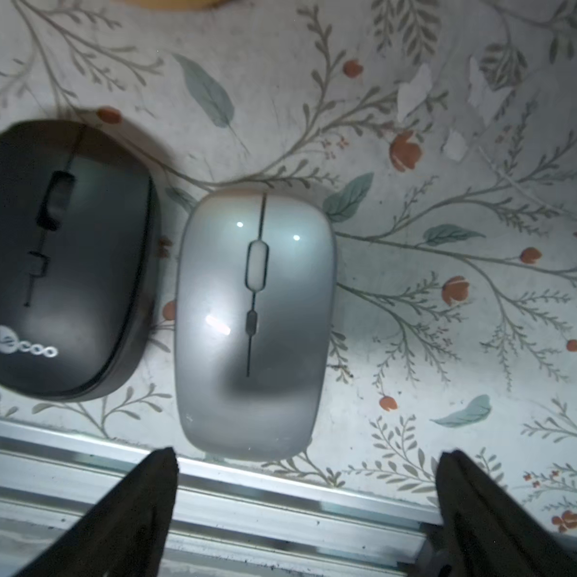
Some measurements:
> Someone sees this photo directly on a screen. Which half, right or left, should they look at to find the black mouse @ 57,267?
left
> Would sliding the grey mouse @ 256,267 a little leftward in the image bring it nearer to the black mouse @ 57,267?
yes
